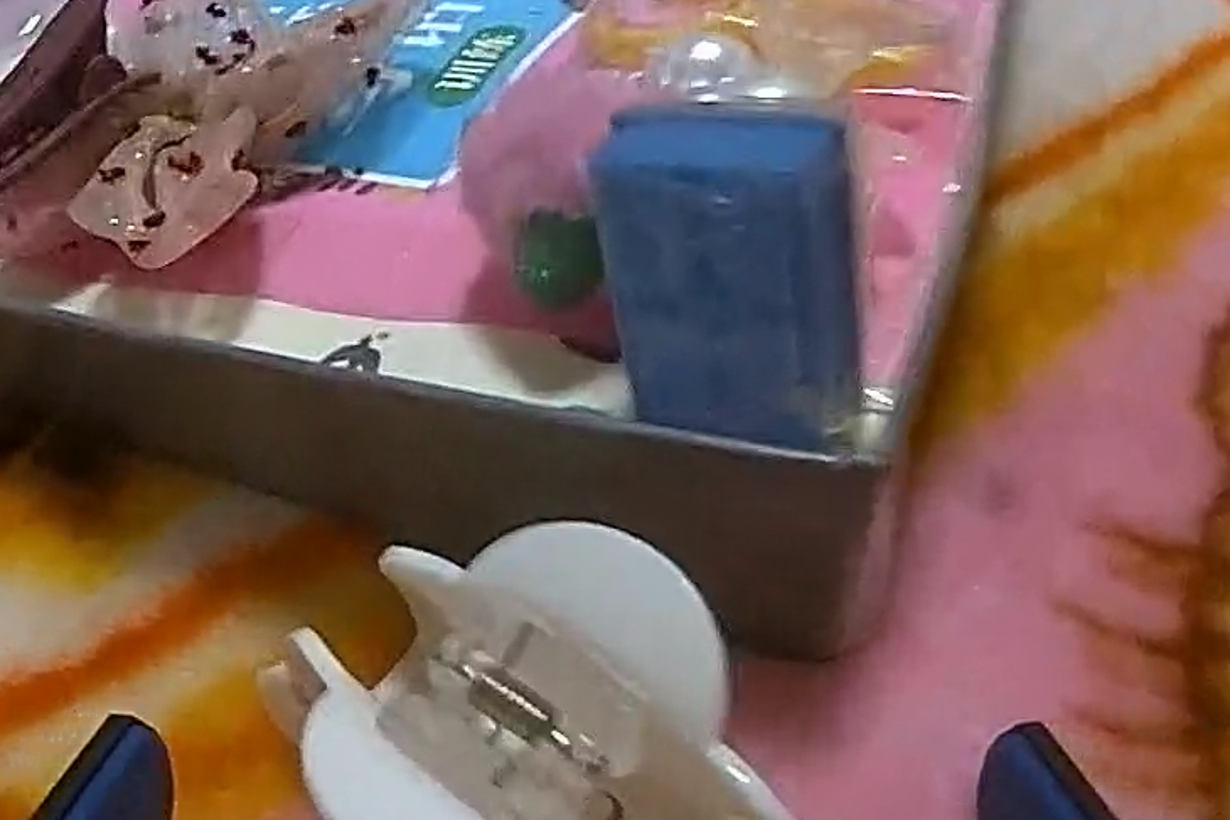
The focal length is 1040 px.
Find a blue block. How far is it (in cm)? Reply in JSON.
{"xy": [718, 206], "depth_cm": 12.0}
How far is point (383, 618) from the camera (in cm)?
14.1
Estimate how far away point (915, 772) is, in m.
0.117
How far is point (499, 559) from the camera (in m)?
0.104
